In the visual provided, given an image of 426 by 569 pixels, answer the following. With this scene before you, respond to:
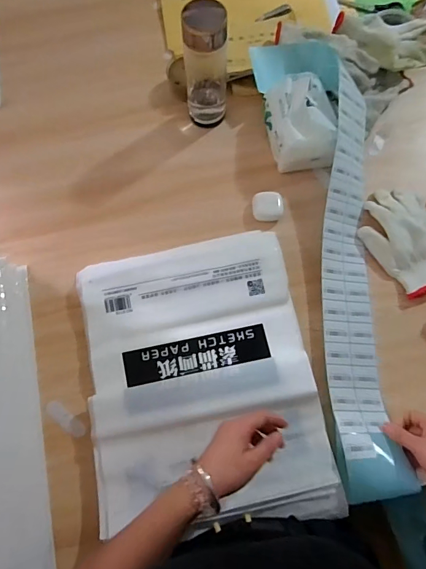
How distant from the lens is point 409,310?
1.956 ft

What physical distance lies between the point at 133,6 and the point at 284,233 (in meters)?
0.56

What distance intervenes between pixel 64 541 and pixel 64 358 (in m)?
0.23

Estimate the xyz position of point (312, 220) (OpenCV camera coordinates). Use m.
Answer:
(0.160, -0.102, 0.629)

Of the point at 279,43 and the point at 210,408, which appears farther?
the point at 279,43

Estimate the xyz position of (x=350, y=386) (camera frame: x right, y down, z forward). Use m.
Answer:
(0.193, 0.143, 0.546)

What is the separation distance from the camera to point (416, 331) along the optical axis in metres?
0.58

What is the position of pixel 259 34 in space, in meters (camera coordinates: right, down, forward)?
(0.088, -0.468, 0.732)

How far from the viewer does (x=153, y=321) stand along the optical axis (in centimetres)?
56.9

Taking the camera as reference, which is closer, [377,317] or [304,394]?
[304,394]

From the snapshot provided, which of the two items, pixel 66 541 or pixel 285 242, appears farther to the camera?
pixel 285 242

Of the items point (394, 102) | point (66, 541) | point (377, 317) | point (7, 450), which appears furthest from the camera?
point (394, 102)

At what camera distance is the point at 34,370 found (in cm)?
55.6

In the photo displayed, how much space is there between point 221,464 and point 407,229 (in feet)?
1.45

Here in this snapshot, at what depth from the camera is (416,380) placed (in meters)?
0.57

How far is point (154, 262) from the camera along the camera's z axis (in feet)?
1.98

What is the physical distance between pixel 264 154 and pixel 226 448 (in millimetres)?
481

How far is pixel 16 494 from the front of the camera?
460mm

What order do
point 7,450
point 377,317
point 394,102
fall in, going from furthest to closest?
point 394,102 → point 377,317 → point 7,450

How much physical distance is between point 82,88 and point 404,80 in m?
0.59

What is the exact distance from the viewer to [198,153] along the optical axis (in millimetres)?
688

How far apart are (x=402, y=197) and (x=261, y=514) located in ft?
1.69

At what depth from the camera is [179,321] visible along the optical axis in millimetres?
570
